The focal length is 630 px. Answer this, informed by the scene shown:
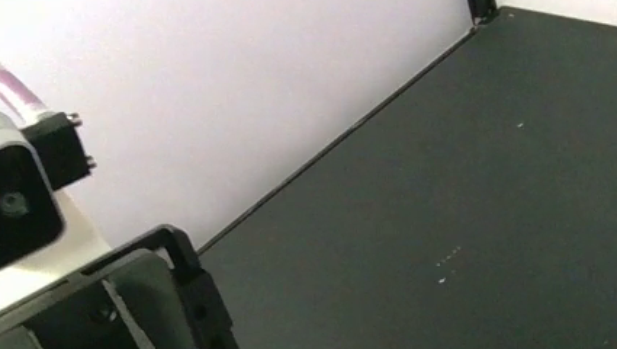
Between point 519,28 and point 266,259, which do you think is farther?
point 519,28

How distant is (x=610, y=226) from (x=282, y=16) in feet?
1.506

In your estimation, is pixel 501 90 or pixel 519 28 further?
pixel 519 28

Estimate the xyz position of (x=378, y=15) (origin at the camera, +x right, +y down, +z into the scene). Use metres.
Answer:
(0.097, -0.218, 0.882)

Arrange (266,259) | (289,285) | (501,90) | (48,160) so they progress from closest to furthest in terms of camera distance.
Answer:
(48,160) → (289,285) → (266,259) → (501,90)

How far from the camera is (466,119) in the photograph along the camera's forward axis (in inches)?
29.85

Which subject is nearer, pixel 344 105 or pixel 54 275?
pixel 54 275

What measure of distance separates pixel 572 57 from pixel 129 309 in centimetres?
70.6

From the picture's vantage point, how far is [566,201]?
0.603 m

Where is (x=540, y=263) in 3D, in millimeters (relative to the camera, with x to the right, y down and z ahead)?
(210, 81, 561)

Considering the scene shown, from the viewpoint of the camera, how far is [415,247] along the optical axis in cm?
63.6

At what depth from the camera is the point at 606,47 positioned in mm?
757

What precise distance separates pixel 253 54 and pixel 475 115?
0.929 ft

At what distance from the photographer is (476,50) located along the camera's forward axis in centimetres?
86.1

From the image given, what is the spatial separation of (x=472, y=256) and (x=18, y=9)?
513mm

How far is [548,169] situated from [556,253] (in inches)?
4.53

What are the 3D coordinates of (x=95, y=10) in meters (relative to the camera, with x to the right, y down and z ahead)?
(-0.228, -0.174, 0.682)

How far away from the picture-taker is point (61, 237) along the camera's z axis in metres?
0.204

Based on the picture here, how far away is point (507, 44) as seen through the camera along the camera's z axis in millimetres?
845

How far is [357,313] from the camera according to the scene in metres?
0.603

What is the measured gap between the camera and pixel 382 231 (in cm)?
67.2

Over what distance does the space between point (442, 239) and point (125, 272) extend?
46.9 centimetres

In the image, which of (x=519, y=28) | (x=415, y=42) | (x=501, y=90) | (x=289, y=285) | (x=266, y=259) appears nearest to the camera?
(x=289, y=285)
